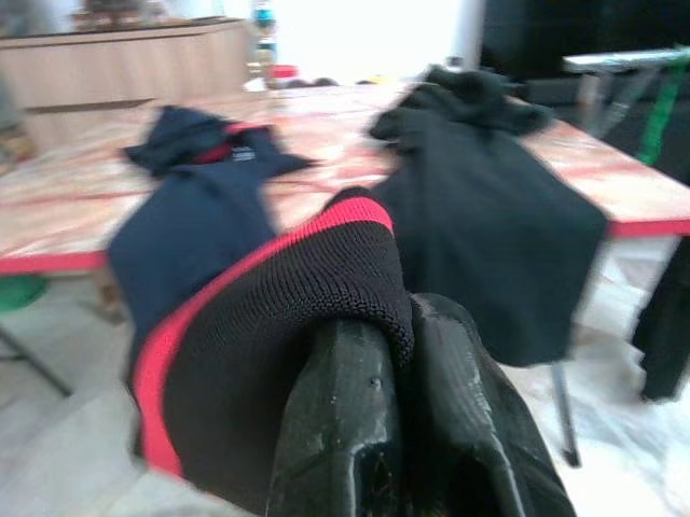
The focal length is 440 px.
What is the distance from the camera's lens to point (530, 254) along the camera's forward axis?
0.400 meters

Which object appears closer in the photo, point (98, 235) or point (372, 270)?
point (372, 270)

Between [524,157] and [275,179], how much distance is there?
0.966ft

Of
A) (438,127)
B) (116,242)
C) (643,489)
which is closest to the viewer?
(116,242)

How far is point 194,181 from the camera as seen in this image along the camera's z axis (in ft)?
1.465

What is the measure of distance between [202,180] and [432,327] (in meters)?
0.417

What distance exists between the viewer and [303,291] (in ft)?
0.246

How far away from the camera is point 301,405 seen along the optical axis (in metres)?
0.063

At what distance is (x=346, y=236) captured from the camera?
8.8 cm

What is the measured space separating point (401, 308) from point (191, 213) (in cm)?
37.2

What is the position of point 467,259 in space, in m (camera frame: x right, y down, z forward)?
(0.108, 0.001, 0.399)

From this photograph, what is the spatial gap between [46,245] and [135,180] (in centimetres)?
16.7

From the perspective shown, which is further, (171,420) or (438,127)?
(438,127)

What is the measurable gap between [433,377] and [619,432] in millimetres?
1282

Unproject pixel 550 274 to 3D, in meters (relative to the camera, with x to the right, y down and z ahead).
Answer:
(0.189, 0.015, 0.408)

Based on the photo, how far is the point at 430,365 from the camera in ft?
0.219

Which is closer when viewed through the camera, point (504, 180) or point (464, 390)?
point (464, 390)

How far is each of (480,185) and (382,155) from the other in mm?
179

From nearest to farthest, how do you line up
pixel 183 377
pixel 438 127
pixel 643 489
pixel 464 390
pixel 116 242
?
pixel 464 390, pixel 183 377, pixel 116 242, pixel 438 127, pixel 643 489

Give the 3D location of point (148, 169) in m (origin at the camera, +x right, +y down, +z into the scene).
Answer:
(-0.261, -0.115, 0.566)

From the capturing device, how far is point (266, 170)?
51.0 cm

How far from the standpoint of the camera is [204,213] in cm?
40.8

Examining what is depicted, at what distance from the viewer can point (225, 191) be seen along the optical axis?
42.1cm
